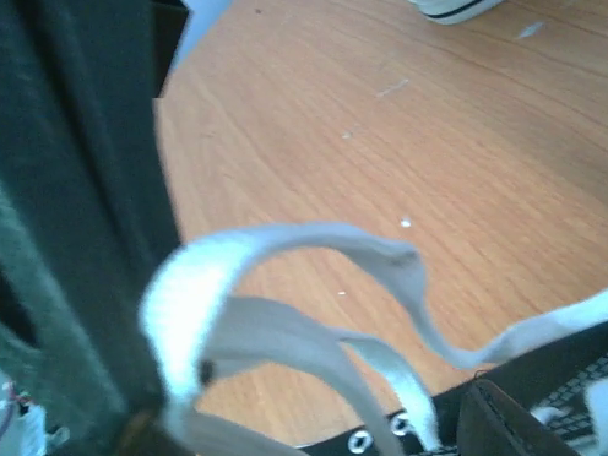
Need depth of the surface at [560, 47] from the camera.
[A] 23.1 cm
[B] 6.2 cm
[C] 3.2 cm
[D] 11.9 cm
[A]
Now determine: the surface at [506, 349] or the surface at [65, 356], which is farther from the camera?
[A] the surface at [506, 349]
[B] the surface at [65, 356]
[A]
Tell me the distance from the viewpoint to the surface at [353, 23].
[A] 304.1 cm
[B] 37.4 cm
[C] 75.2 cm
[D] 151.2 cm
[B]
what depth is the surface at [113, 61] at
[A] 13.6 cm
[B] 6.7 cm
[B]
